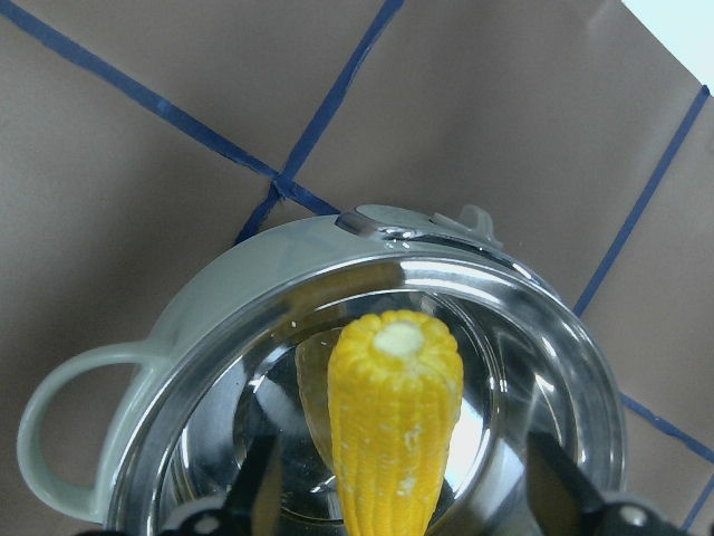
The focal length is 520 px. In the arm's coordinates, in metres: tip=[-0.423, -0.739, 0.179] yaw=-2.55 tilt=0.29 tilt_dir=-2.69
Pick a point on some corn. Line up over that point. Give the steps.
Corn: at (395, 369)
Where the gripper would land: (336, 367)
Gap right in the image ≈ 0.024 m
Gap up in the image ≈ 0.002 m
Image right, in the arm's axes = (cos(yaw), sin(yaw)) = (cos(-2.55), sin(-2.55)) = (-0.830, -0.558)
Image up, in the arm's axes = (-sin(yaw), cos(yaw)) = (0.558, -0.830)
Move = gap right · image right + gap up · image up = 0.024 · (-0.830, -0.558) + 0.002 · (0.558, -0.830) = (-0.019, -0.015) m
New position = tip + move = (-0.423, -0.739) + (-0.019, -0.015) = (-0.442, -0.754) m
Length of the move = √((-0.019)² + (-0.015)²) = 0.024 m
Already lined up (within 0.02 m)? 0.024 ≥ 0.02, so no
